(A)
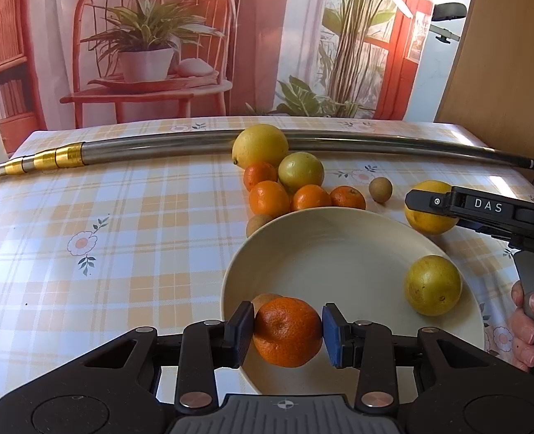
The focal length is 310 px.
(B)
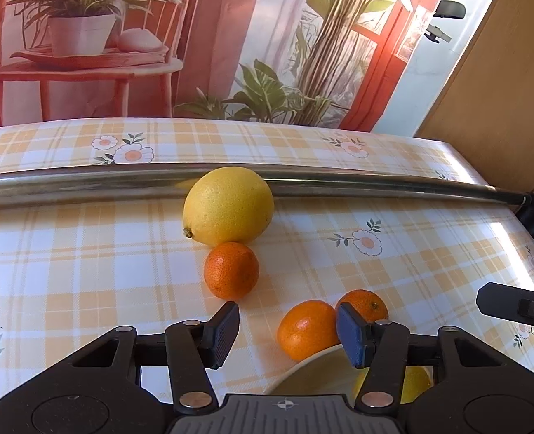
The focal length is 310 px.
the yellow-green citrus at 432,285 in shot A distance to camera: 193 mm
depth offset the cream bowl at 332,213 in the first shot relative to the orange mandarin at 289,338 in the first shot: 136 mm
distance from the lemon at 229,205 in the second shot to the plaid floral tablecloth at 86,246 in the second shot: 105 mm
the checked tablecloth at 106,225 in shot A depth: 268 mm
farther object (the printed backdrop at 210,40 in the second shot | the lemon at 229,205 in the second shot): The printed backdrop
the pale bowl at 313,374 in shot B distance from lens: 148 mm
